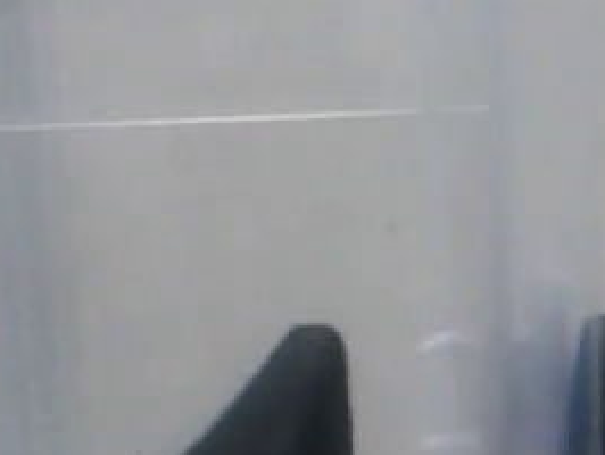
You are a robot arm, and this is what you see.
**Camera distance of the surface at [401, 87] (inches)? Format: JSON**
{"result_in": 11.2}

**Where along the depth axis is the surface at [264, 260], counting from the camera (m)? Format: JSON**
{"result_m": 0.299}

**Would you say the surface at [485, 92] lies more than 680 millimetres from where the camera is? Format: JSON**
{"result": false}

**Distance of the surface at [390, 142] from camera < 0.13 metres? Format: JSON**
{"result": false}

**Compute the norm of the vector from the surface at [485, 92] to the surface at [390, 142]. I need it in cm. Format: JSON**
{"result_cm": 2.8}

